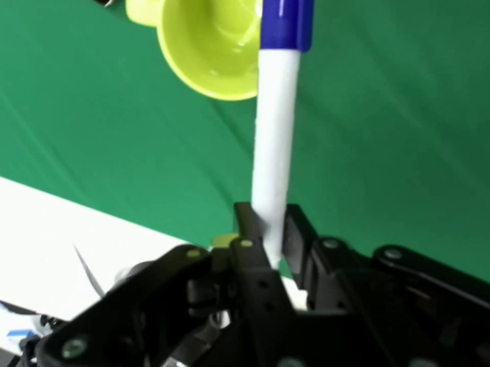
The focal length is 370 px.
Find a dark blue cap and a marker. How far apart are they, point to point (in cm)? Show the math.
Dark blue cap: pixel (287, 16), depth ≈ 12.9 cm
Marker: pixel (275, 64), depth ≈ 13.5 cm
Offset across the image ≈ 1.5 cm
Depth offset = 13.5 − 12.9 = 0.6 cm
Straight-line distance = √(offset across the image² + depth offset²) = √(1.5² + 0.6²) = 1.6 cm
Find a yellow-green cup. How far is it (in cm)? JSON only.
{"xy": [207, 28], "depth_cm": 29.8}
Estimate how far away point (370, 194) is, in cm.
37.2
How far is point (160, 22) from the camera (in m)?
0.24
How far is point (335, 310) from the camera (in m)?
0.10
